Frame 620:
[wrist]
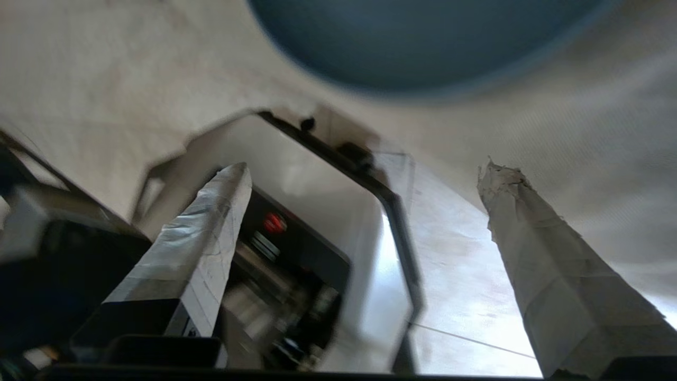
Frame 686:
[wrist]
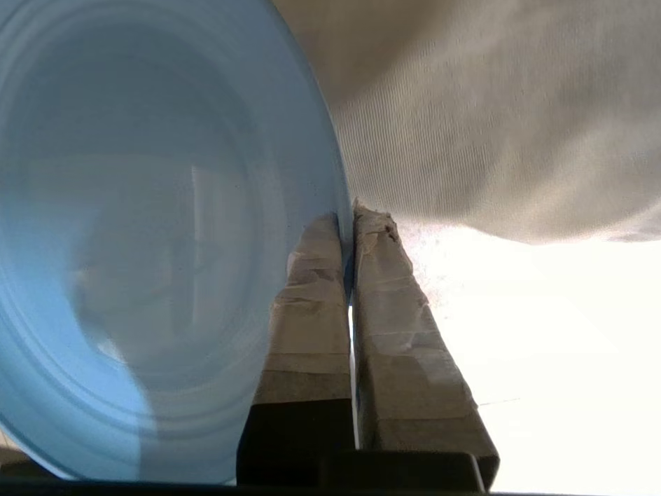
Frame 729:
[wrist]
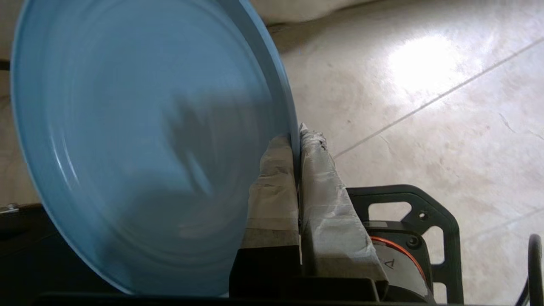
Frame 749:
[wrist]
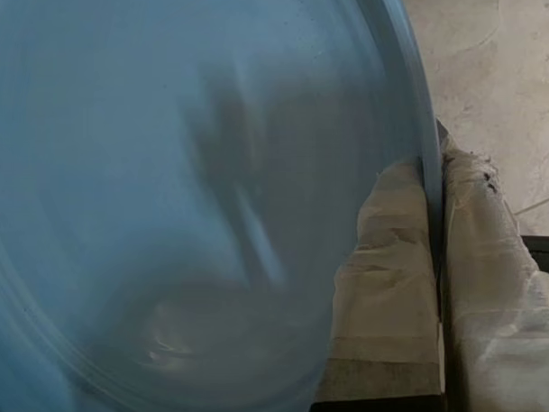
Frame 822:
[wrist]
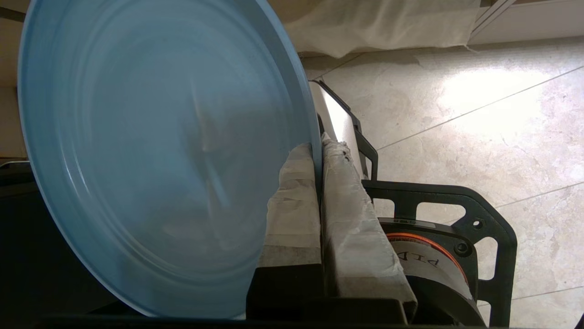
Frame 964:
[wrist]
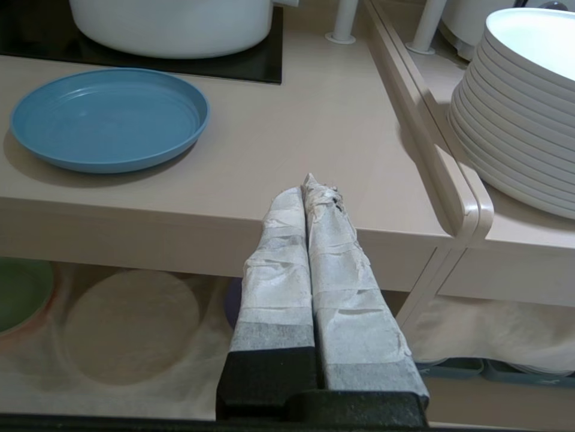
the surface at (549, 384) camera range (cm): 85.0
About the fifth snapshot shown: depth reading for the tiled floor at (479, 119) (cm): 100.8
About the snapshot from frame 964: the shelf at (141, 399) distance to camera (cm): 64.8
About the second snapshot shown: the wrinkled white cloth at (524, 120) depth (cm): 16.3
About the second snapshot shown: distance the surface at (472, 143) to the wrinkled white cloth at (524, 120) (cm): 1.9
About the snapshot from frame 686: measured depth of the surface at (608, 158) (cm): 17.1
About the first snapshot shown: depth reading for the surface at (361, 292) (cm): 45.3
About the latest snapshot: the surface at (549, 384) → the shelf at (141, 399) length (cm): 84.8
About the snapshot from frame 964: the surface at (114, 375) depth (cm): 64.5
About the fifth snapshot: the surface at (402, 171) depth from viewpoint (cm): 113.8
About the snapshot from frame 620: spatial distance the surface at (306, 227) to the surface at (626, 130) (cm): 38.1
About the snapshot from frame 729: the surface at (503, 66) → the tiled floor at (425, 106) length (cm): 17.2
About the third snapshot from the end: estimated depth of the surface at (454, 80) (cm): 70.4
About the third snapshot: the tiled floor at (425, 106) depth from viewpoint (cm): 65.7
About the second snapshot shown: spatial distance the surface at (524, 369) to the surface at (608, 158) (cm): 59.6
